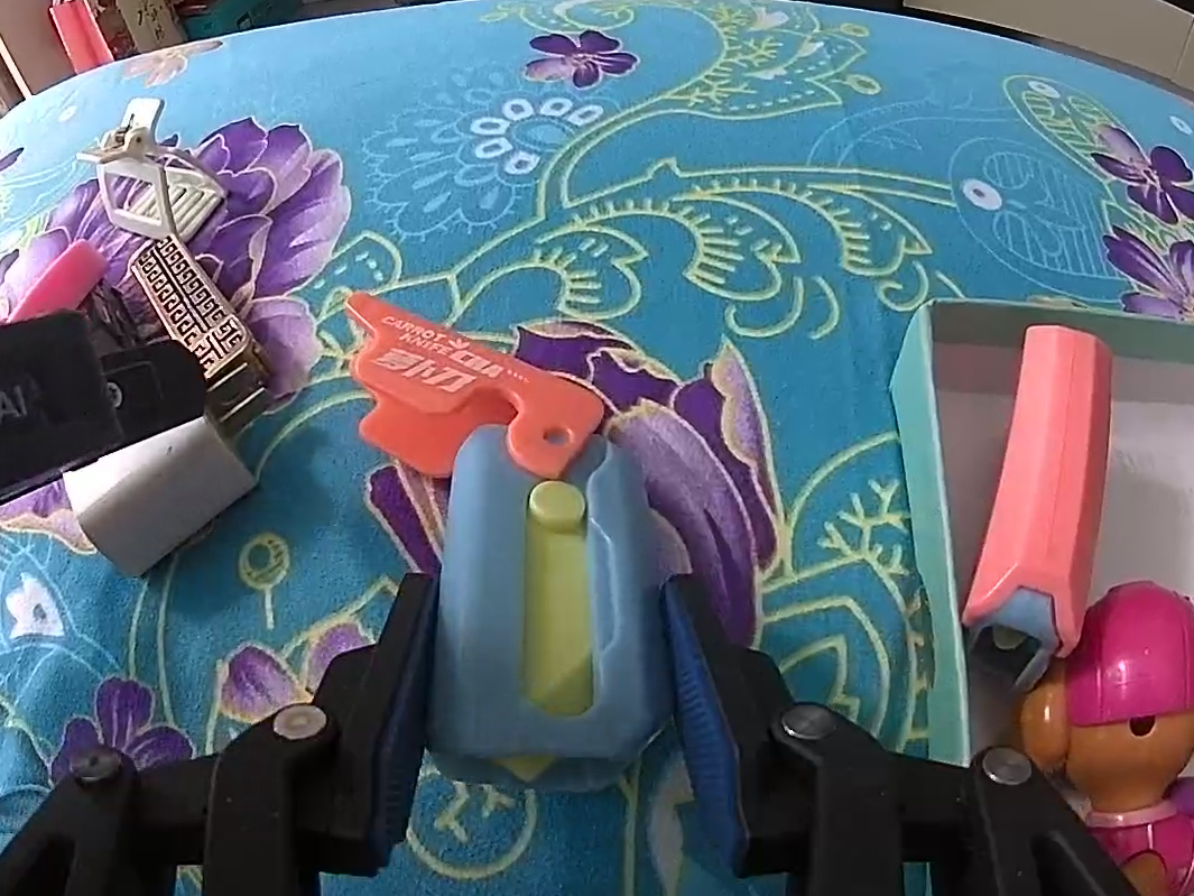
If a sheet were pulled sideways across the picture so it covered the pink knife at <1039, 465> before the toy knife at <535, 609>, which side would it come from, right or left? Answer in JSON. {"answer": "right"}
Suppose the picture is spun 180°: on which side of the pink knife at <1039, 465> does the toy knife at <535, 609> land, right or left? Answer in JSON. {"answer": "right"}
